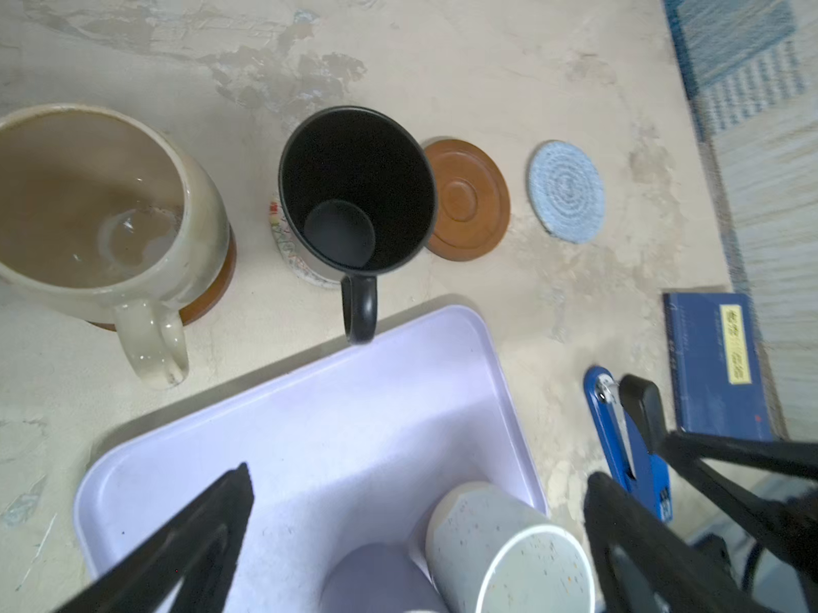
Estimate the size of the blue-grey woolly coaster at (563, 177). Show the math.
True size: about 10.7 cm
Opposite edges: (566, 142), (566, 240)
Size in pixels = 240 - 142 = 98 px
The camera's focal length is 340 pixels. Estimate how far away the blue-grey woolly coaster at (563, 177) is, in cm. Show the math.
Depth = focal length * true size / size in pixels = 340 * 10.7 / 98 = 37.1 cm
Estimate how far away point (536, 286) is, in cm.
35.0
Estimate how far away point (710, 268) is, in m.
0.458
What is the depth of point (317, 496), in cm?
25.6
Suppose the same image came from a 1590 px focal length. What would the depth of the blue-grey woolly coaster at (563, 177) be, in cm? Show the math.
Depth = focal length * true size / size in pixels = 1590 * 10.7 / 98 = 173.6 cm
